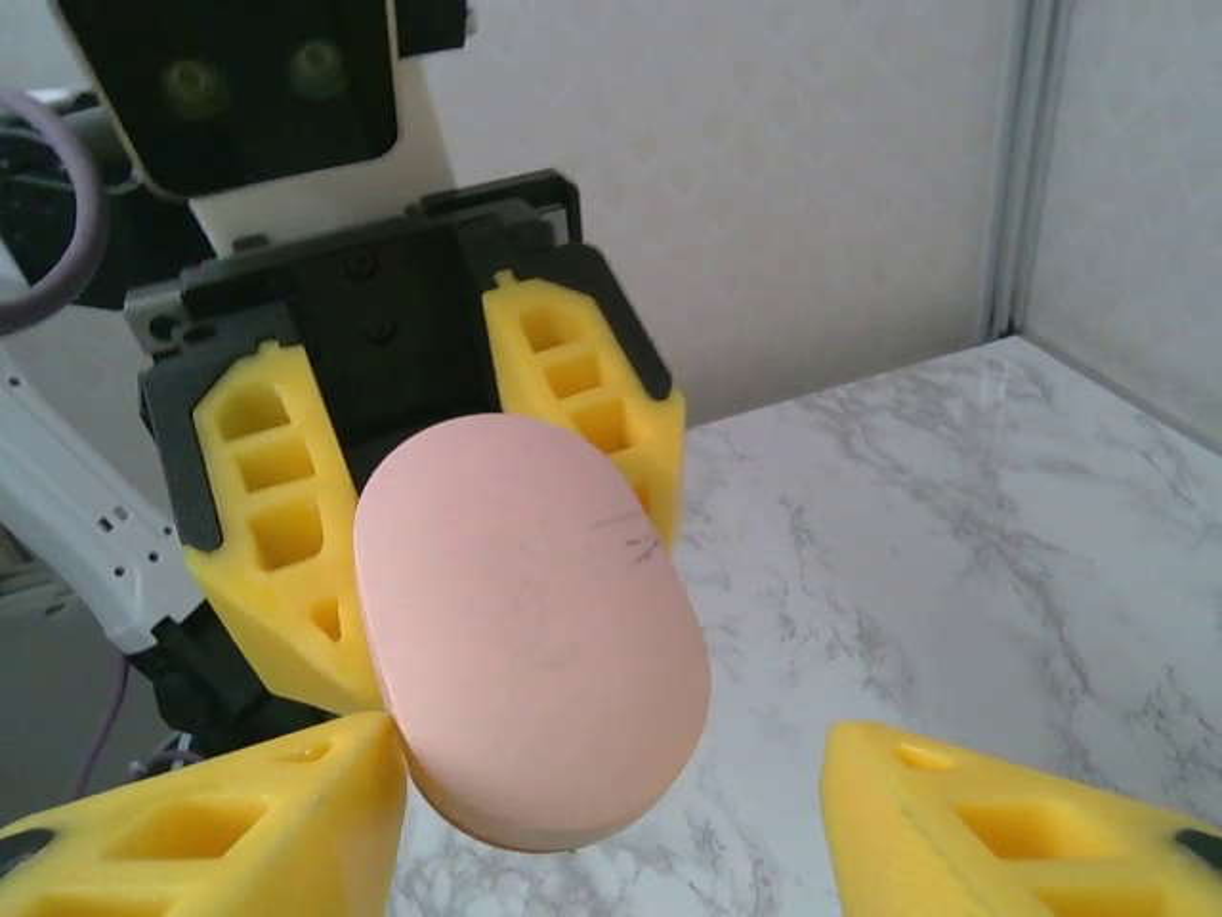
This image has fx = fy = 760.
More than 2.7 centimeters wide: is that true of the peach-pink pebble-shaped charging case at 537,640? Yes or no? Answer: Yes.
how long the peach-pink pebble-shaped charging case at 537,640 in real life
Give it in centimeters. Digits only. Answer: 6.0
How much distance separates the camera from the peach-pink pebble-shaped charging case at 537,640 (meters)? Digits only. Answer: 0.095
